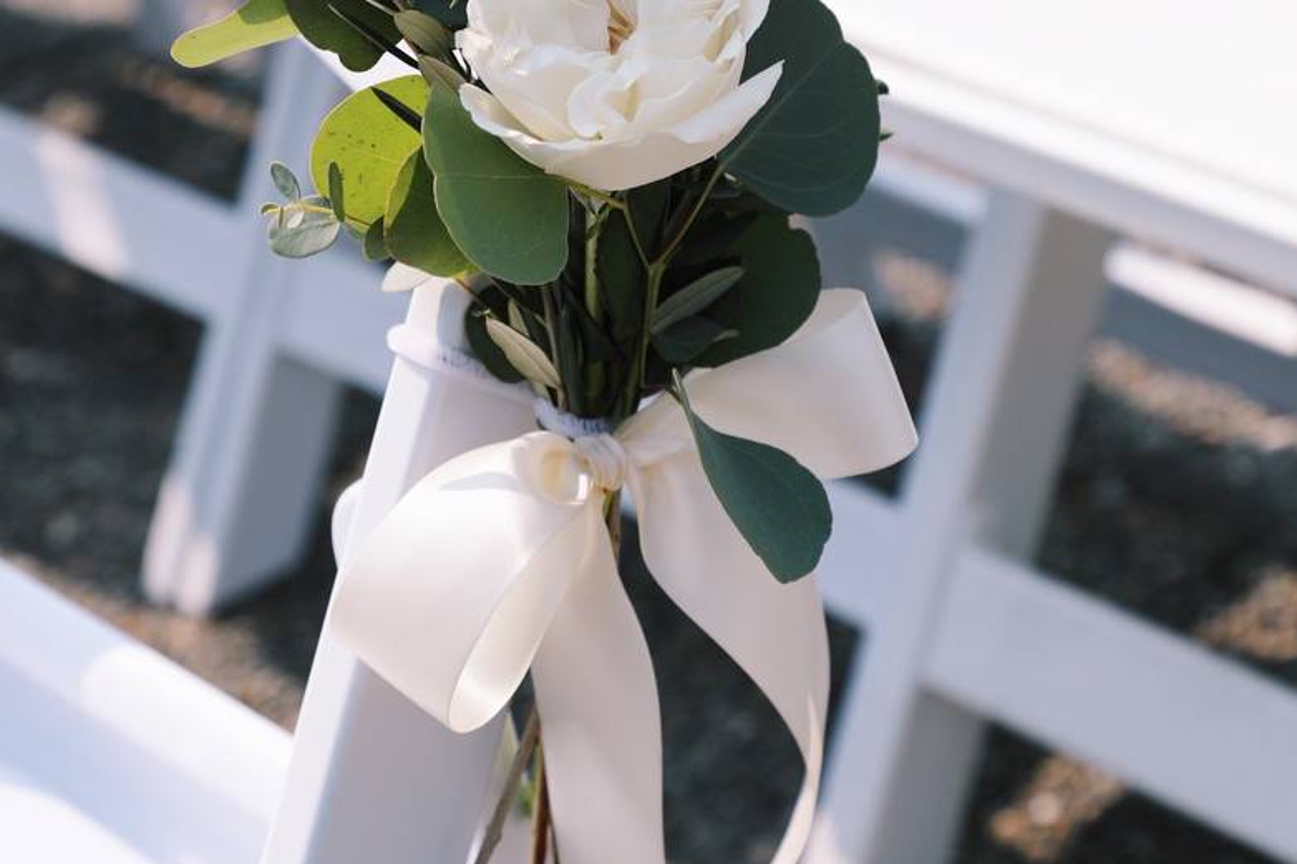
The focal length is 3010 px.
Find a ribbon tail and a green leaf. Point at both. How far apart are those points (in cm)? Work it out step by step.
Ribbon tail: pixel (743, 621), depth ≈ 87.6 cm
Green leaf: pixel (765, 498), depth ≈ 80.8 cm
Gap across the image ≈ 3.5 cm
Depth gap = 87.6 - 80.8 = 6.8 cm
Straight-line distance = sqrt(gap across the image^2 + depth gap^2) = sqrt(3.5^2 + 6.8^2) = 7.6 cm
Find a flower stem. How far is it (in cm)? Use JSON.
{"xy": [490, 838], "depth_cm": 91.0}
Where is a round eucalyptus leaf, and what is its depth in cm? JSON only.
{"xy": [495, 198], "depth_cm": 77.6}
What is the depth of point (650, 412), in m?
0.856
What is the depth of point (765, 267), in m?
0.838
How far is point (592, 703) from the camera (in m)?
0.879
